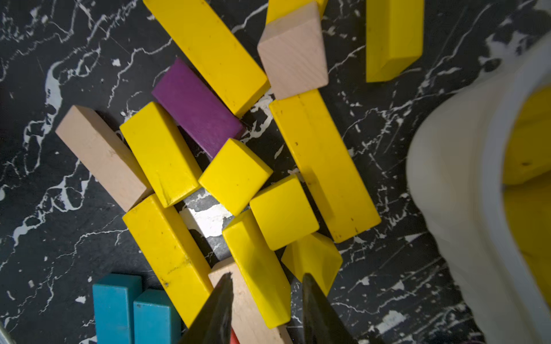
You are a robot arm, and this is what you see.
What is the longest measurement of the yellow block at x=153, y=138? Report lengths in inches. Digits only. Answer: 2.4
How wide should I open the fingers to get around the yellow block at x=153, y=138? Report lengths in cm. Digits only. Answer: 3.3
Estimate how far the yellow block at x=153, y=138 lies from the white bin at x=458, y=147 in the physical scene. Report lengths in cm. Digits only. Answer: 16.4
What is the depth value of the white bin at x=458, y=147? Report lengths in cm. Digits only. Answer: 8.3
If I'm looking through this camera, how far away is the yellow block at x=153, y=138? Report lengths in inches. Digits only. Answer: 5.0
